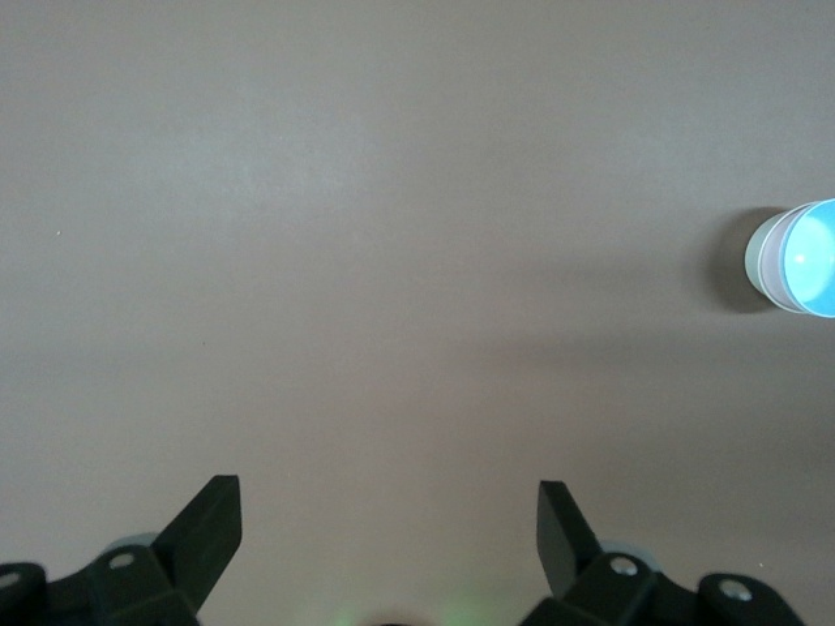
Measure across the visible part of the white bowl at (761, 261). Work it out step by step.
Actual size ≈ 10.5 cm
Opposite edges: (789, 210), (789, 311)
Apparent size = 311 - 210 = 101 px
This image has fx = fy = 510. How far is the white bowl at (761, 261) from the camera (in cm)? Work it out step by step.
Depth = focal length * actual size / apparent size = 510 * 10.5 / 101 = 53.0 cm
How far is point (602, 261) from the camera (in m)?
0.57
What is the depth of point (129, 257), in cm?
58.8
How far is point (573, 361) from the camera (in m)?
0.60
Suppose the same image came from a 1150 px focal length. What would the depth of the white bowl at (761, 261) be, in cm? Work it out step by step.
Depth = focal length * actual size / apparent size = 1150 * 10.5 / 101 = 119.6 cm
